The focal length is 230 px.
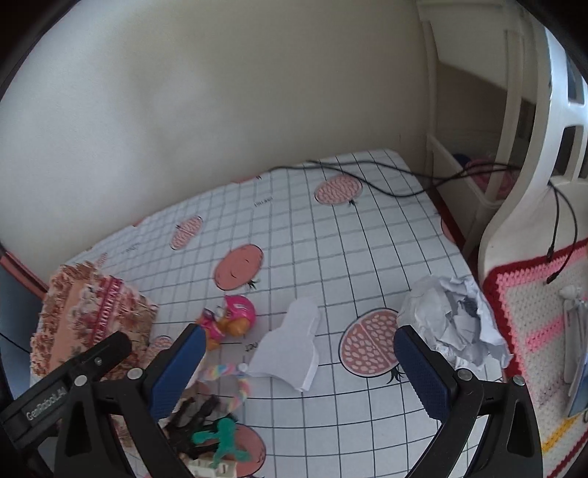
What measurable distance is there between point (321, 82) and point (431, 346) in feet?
1.273

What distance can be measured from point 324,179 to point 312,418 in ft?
1.038

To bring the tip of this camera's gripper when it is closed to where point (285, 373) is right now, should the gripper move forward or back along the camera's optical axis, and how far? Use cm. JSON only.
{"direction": "forward", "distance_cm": 4.2}

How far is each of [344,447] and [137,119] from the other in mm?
579

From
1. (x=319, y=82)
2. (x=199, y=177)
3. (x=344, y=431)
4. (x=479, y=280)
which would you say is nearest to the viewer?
(x=344, y=431)

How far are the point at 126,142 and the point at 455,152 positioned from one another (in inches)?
27.04

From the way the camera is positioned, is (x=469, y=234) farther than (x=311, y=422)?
Yes

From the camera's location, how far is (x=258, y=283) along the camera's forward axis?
258mm

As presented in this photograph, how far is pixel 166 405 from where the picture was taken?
6.2 centimetres

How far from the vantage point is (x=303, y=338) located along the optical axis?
0.188 metres

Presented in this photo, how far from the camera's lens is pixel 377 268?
231 mm

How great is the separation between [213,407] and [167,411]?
0.430ft

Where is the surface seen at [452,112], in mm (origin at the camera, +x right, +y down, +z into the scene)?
(294, -280, 284)

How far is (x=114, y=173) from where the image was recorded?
37.8 centimetres

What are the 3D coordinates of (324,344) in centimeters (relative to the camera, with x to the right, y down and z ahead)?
(2.5, 7.9, 20.1)

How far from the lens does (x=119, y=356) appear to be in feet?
0.337

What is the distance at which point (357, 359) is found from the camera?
186mm

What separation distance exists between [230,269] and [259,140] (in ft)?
0.827

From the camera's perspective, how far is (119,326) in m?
0.205

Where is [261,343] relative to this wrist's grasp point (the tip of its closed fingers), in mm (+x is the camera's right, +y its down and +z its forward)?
(-34, 39, 67)

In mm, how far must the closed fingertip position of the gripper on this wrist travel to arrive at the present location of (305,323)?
73

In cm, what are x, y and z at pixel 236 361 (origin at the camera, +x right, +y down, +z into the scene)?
(-6.3, 10.4, 21.1)

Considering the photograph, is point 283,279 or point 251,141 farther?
point 251,141

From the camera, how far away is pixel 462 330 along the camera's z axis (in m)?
0.119

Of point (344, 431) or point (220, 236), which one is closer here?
point (344, 431)

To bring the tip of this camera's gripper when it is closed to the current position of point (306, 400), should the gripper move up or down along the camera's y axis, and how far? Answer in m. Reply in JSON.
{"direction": "down", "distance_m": 0.089}

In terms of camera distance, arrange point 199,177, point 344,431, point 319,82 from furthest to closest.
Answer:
point 199,177 > point 319,82 > point 344,431
